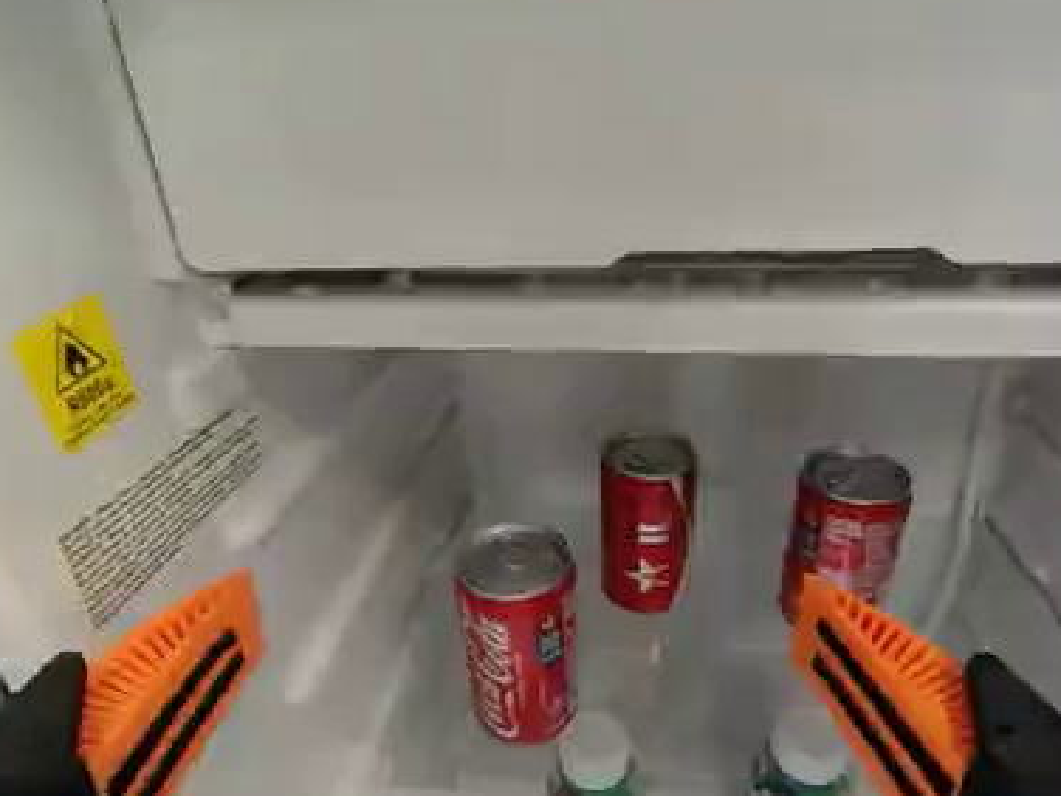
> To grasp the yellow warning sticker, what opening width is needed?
2.5 centimeters
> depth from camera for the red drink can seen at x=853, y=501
35.0 centimeters
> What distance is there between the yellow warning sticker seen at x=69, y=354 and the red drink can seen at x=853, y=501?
34.0 centimeters
